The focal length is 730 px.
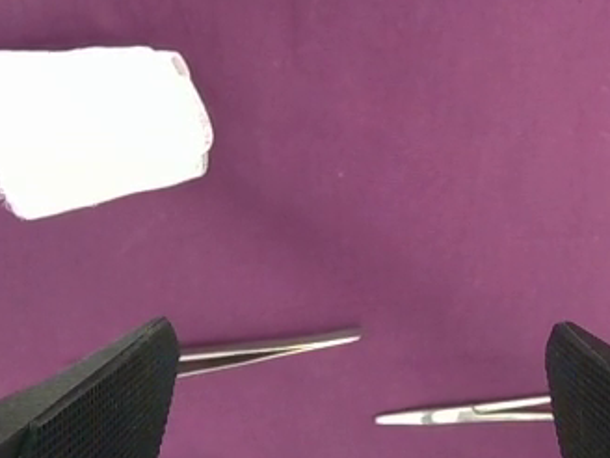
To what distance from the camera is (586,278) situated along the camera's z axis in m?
0.29

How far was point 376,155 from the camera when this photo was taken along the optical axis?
26.7cm

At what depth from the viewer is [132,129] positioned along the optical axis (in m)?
0.25

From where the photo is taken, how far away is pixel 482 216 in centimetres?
27.7

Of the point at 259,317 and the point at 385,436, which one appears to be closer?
the point at 259,317

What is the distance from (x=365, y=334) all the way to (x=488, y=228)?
0.214 feet

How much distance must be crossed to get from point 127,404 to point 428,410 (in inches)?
8.26

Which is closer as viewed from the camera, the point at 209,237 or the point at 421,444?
the point at 209,237

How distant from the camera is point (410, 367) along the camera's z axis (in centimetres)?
30.1

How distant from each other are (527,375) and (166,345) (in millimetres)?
201

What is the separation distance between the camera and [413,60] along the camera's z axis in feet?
0.84

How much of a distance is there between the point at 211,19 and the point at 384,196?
0.09 metres

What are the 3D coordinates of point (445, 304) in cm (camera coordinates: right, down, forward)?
(5.7, 3.1, 29.1)

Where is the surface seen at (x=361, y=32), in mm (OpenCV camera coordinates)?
(20, -68, 252)

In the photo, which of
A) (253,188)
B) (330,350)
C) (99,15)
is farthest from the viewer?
(330,350)

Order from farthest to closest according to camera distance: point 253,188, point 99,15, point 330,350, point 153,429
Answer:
point 330,350 > point 253,188 > point 99,15 > point 153,429

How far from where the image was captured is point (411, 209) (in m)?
0.28

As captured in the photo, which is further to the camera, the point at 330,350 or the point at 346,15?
the point at 330,350

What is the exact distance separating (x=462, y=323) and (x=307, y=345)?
6.4 cm

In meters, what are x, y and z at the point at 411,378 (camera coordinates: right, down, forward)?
(0.045, 0.063, 0.303)

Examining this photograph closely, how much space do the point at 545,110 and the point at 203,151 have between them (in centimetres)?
12.6

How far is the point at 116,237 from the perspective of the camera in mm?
276

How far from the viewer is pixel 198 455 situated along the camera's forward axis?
313mm
